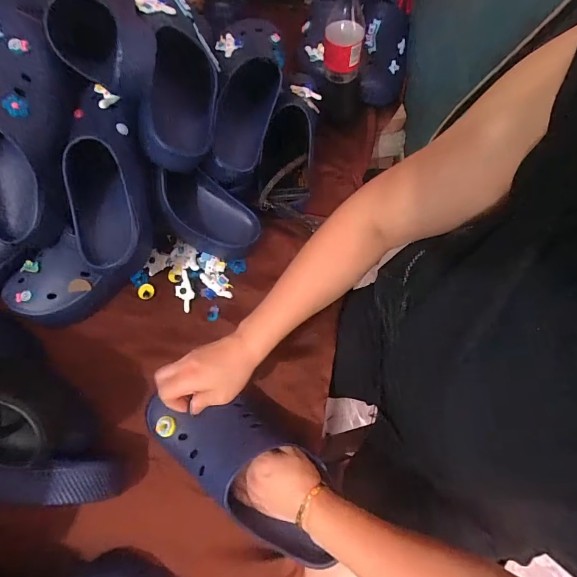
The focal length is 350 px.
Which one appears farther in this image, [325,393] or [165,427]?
[325,393]

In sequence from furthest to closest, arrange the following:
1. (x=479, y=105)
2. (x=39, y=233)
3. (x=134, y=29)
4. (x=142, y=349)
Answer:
(x=142, y=349), (x=39, y=233), (x=134, y=29), (x=479, y=105)

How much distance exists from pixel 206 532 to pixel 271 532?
97 mm

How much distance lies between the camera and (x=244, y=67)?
0.510 meters

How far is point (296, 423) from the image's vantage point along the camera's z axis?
518 mm

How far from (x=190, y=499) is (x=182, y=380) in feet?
0.635

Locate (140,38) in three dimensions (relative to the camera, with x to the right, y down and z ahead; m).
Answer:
(-0.180, -0.305, 0.418)

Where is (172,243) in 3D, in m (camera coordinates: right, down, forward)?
(-0.193, -0.075, 0.588)

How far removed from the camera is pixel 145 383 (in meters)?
0.535

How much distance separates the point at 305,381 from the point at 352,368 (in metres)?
0.085

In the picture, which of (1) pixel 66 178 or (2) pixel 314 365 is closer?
(1) pixel 66 178

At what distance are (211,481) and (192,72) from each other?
0.528 metres

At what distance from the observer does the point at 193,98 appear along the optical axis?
513 millimetres

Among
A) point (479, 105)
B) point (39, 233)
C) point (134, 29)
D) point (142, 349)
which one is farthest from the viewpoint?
point (142, 349)

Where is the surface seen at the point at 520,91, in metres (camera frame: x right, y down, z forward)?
(0.150, -0.128, 0.224)

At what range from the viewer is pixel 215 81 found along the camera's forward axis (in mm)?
507

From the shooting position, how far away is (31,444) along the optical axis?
408mm

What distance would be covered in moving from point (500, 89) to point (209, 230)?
1.369 ft

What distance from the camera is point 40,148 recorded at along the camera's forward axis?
445 mm

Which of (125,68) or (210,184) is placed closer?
(125,68)

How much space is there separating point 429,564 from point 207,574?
269 millimetres

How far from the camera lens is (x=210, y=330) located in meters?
0.553

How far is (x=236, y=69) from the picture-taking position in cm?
51.2
